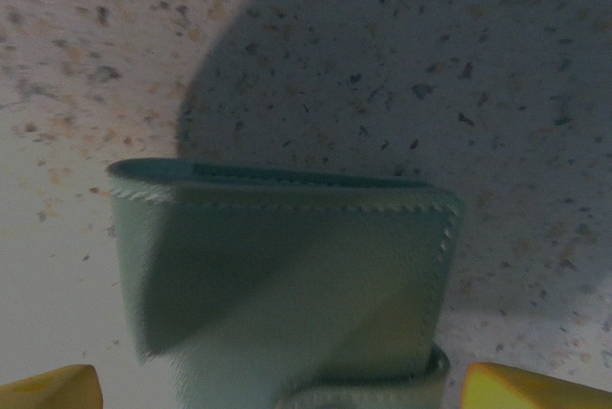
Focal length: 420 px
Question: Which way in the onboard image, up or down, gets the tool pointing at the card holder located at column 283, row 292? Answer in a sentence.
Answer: To face the card holder located at column 283, row 292 head-on, the arm should shift in its camera frame up.

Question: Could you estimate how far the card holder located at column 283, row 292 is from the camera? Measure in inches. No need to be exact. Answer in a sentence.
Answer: Along the camera's viewing axis, the card holder located at column 283, row 292 is 3 in out.

